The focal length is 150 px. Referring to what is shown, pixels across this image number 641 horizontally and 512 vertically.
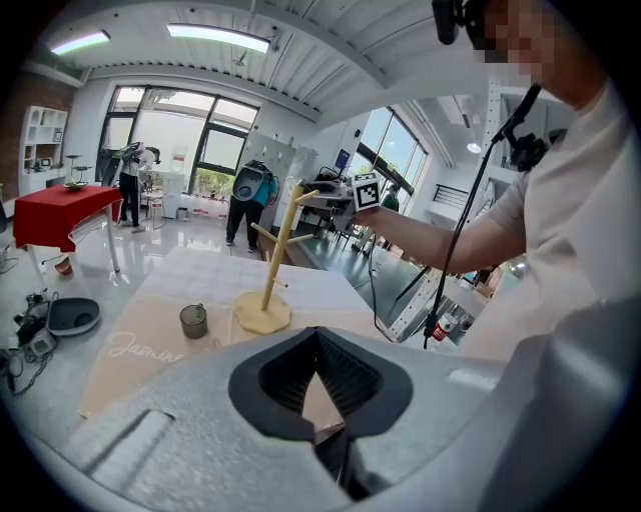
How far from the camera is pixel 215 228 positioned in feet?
7.97

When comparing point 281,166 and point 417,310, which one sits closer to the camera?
point 417,310

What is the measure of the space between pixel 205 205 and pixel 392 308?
3558 mm

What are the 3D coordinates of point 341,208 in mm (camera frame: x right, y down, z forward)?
(54, -113, 359)

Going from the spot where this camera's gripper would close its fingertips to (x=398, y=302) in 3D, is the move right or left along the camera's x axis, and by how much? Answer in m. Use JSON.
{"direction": "right", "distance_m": 1.104}

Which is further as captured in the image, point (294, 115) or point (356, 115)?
point (294, 115)

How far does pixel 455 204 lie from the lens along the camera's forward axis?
12.685ft

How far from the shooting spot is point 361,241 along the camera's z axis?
141.62 inches

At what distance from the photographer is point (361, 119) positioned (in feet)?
9.80

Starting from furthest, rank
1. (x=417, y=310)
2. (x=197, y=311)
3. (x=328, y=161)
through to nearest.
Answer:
1. (x=328, y=161)
2. (x=417, y=310)
3. (x=197, y=311)

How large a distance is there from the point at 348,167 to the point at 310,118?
1.44m

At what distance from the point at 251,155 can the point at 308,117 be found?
5.040 ft

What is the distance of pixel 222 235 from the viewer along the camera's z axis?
2.31 m

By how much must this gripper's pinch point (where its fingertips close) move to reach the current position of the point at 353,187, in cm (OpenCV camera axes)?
(6.6, -19.9, 19.8)

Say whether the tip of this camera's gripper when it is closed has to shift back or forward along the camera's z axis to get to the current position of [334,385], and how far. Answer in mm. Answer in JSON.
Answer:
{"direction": "back", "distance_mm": 29}

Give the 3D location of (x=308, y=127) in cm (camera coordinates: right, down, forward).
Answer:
(-20.4, -268.5, 263.7)

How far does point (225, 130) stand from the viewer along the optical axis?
7.626 ft

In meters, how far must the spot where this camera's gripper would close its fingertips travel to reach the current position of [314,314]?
0.38

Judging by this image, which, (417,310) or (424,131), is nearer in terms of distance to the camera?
(417,310)

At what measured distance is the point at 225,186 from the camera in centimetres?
282.8

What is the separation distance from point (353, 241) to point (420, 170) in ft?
12.10

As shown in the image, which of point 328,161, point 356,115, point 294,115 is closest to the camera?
point 356,115

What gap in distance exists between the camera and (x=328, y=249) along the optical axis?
9.540 feet

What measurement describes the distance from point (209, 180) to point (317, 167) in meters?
2.38

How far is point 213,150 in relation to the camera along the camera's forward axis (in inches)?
94.98

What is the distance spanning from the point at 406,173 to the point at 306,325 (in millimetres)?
5722

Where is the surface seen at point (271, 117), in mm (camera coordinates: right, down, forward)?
(-897, -2640, 2247)
